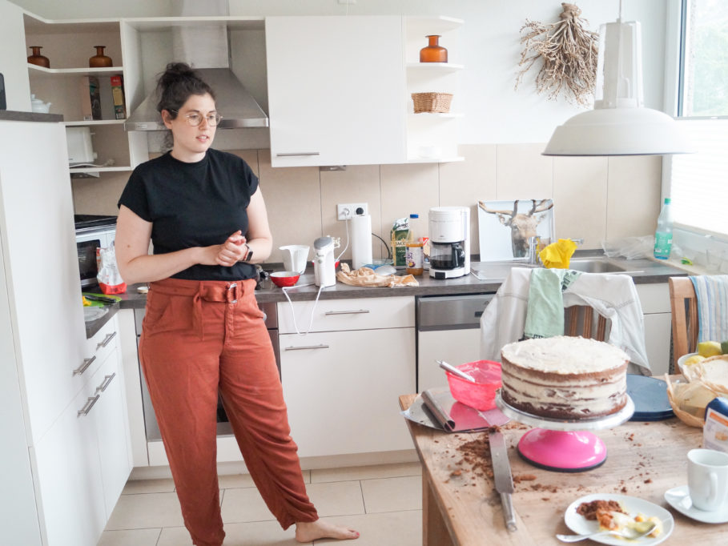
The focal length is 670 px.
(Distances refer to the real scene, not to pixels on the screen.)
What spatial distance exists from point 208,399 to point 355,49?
1.57 meters

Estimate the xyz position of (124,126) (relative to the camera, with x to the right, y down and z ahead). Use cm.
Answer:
(-97, -59, 273)

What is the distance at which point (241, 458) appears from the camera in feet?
9.45

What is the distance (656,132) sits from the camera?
1.35 metres

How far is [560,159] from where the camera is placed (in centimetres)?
331

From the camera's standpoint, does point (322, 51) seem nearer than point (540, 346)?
No

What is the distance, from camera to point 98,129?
3081mm

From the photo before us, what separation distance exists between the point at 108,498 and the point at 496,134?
2308 millimetres

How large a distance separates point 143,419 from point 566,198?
2224 millimetres

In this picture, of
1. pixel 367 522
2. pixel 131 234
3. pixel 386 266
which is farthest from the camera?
pixel 386 266

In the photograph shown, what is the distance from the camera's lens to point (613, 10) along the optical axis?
10.4 feet

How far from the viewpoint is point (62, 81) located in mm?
3015

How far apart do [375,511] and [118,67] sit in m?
2.12

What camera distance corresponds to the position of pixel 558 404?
4.14 feet

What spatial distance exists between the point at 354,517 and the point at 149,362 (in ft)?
3.37

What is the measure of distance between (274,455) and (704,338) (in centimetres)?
146

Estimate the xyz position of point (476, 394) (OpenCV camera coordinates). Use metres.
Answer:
(0.27, 0.29, 1.61)

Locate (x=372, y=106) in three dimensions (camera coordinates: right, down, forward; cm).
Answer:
(4, -71, 287)

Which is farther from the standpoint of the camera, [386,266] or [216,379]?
[386,266]

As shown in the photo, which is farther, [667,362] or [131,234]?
[667,362]

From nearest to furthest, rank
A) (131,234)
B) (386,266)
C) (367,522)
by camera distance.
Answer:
1. (131,234)
2. (367,522)
3. (386,266)

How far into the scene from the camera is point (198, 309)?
6.83 feet

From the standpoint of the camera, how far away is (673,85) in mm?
3169
